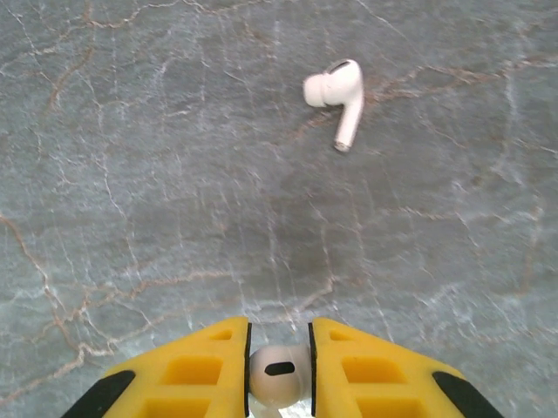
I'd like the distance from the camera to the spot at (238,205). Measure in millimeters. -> 139 millimeters
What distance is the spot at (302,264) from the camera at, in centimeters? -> 13.9 centimeters
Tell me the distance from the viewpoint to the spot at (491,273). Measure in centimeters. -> 13.8 centimeters
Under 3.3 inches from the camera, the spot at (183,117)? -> no
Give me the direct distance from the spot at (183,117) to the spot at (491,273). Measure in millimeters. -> 141 millimeters
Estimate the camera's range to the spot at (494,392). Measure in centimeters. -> 13.8 centimeters
